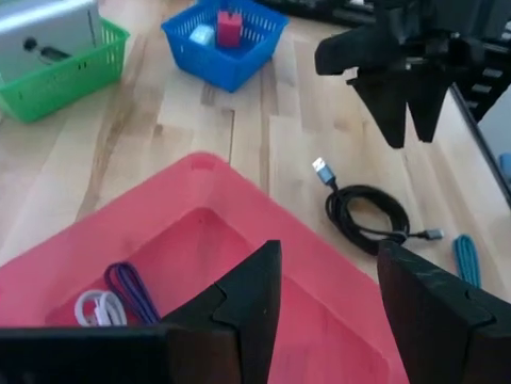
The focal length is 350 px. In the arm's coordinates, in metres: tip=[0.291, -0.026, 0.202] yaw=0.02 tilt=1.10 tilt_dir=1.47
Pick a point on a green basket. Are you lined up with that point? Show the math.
Green basket: pixel (31, 97)
Spot straight below the gripper: below the picture
Gap right in the picture ≈ -0.245 m
Gap up in the picture ≈ 0.234 m
Picture right, in the arm's axes = (cos(yaw), sin(yaw)) = (cos(0.02), sin(0.02)) = (1.000, 0.020)
Picture up, in the arm's axes = (-sin(yaw), cos(yaw)) = (-0.020, 1.000)
Move = gap right × picture right + gap up × picture up = -0.245 × (1.000, 0.020) + 0.234 × (-0.020, 1.000) = (-0.250, 0.229) m
Target = tip + move = (0.291, -0.026) + (-0.250, 0.229) = (0.041, 0.203) m
Distance to move = √((-0.250)² + 0.229²) = 0.339 m
Lined up (within 0.02 m)? 0.339 ≥ 0.02, so no
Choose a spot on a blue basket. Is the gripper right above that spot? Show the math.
Blue basket: pixel (225, 65)
Spot straight below the gripper: below the picture
Gap right in the picture ≈ -0.074 m
Gap up in the picture ≈ 0.339 m
Picture right, in the arm's axes = (cos(yaw), sin(yaw)) = (cos(0.02), sin(0.02)) = (1.000, 0.020)
Picture up, in the arm's axes = (-sin(yaw), cos(yaw)) = (-0.020, 1.000)
Move = gap right × picture right + gap up × picture up = -0.074 × (1.000, 0.020) + 0.339 × (-0.020, 1.000) = (-0.081, 0.338) m
Target = tip + move = (0.291, -0.026) + (-0.081, 0.338) = (0.210, 0.312) m
Distance to move = √((-0.081)² + 0.338²) = 0.348 m
Lined up (within 0.02 m)? 0.348 ≥ 0.02, so no
